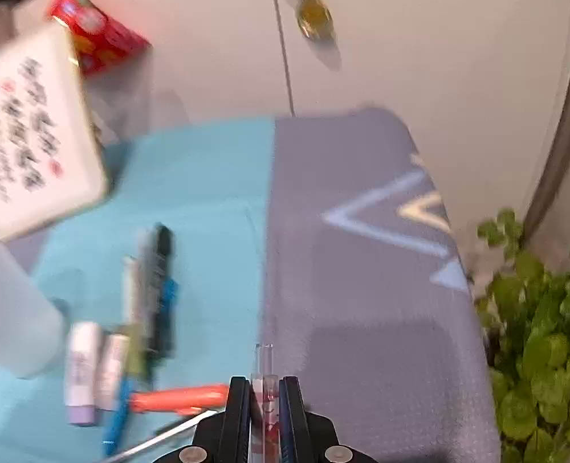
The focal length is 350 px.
Give me the depth of pixel (436, 54). Reply in plain English.
Roughly 51.1 cm.

Estimate depth: pixel (146, 405). Reply in plain English.
About 18.9 cm from the camera.

Say which is more distant from the camera: pixel (199, 20) or pixel (390, 331). Reply in plain English.
My answer is pixel (199, 20).

how much farther is pixel (456, 230) compared to pixel (264, 428)
Reply in plain English.
Looks like 67.0 cm.

